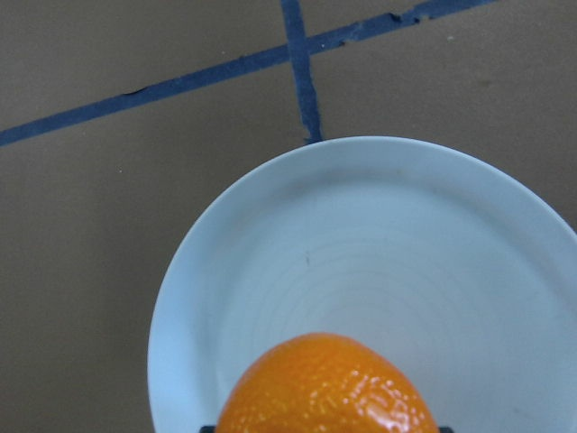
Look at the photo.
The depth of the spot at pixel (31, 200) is 24.7 centimeters.
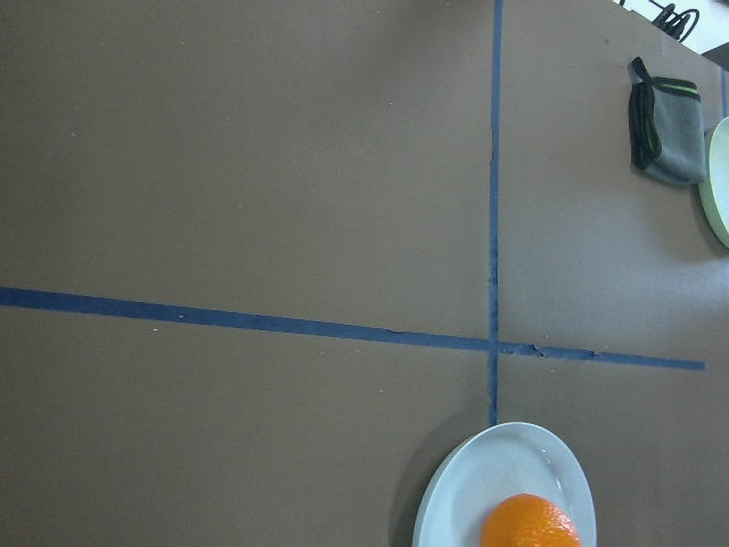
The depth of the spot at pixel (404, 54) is 43.9 centimeters.
